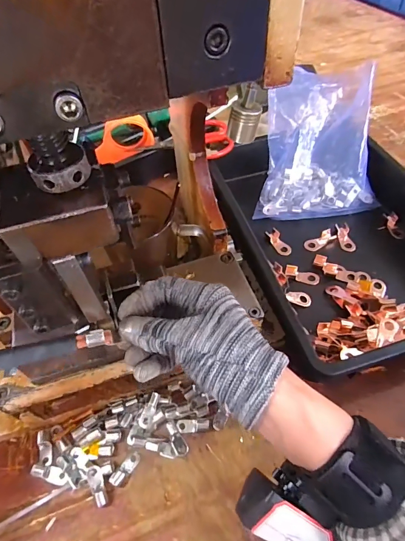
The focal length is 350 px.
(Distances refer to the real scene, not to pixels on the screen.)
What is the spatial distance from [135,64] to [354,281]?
0.368 meters

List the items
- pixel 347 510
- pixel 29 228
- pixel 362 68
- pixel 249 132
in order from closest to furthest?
pixel 29 228, pixel 347 510, pixel 249 132, pixel 362 68

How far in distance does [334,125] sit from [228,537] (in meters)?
0.498

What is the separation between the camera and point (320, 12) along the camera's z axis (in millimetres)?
1074

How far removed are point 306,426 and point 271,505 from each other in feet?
0.186

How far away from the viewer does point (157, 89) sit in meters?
0.151

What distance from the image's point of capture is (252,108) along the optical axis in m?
0.285

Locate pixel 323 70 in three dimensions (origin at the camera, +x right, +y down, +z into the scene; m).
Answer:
(0.275, -0.455, 0.791)

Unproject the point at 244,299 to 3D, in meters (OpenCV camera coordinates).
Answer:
(0.040, 0.028, 0.329)

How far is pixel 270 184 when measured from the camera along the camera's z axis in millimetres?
517

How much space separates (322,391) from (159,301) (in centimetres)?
20.3

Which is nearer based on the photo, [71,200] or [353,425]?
[71,200]

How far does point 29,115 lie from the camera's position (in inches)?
5.63

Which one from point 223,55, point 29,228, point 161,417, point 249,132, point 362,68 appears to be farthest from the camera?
point 362,68

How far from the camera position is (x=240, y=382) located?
209 mm

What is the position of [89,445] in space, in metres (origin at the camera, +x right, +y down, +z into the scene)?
(-0.108, 0.167, 0.333)

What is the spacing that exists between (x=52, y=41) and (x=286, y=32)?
3.76 inches

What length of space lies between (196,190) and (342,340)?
0.738 feet

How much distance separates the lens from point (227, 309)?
233 mm

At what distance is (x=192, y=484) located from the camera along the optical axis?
313 millimetres

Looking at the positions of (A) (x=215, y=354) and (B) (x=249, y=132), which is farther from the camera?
(B) (x=249, y=132)

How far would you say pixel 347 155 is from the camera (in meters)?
0.478
